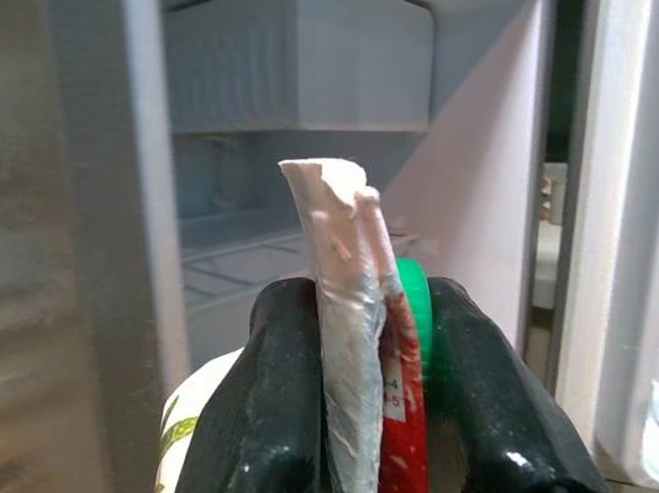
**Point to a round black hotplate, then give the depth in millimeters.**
Can't see any round black hotplate

